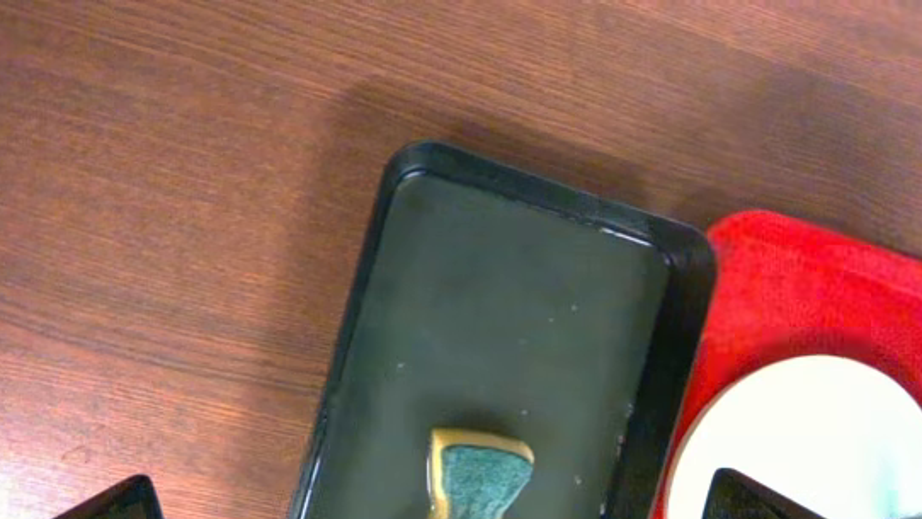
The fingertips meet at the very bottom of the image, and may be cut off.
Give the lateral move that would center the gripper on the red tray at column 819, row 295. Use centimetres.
right 24.4 centimetres

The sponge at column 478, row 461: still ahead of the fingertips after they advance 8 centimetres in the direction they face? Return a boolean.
true

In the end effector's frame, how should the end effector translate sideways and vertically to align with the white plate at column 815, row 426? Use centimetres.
right 24.2 centimetres, down 15.0 centimetres

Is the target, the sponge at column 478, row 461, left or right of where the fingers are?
right

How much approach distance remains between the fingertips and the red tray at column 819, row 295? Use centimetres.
24.9 centimetres

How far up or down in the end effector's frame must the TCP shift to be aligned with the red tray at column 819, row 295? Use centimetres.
down 7.5 centimetres

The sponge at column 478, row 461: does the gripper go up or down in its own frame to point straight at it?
down

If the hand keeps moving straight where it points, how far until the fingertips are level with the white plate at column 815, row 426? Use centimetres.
21.1 centimetres

